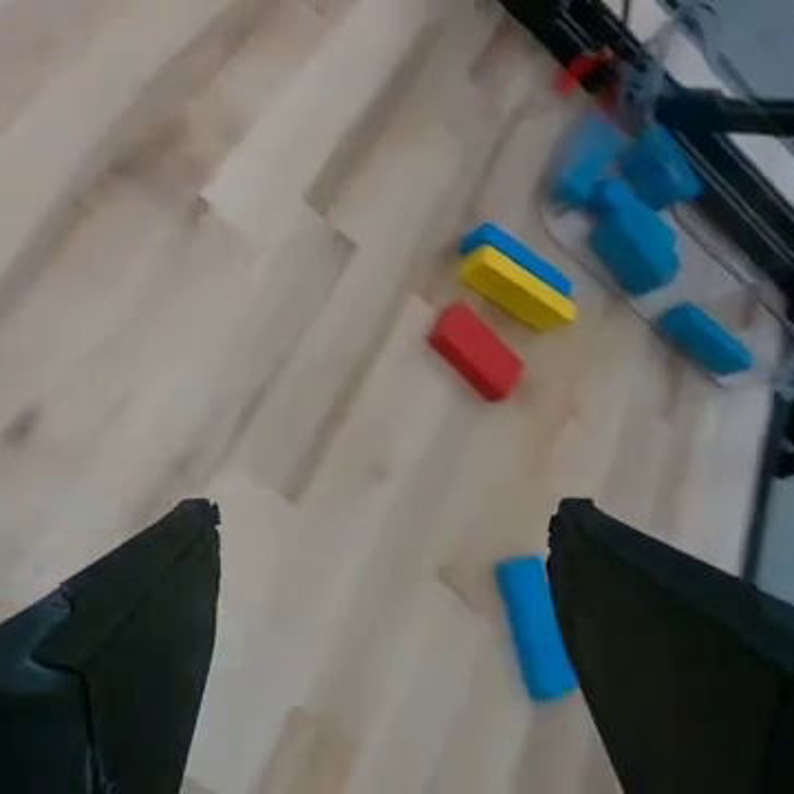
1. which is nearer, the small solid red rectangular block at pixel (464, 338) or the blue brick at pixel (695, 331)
Pretty sure it's the small solid red rectangular block.
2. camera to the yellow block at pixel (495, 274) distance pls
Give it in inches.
Estimated at 17.4 in.
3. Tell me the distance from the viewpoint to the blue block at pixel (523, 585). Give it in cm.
About 39.8 cm from the camera.
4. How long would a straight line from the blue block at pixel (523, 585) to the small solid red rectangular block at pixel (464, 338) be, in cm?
About 14.6 cm.
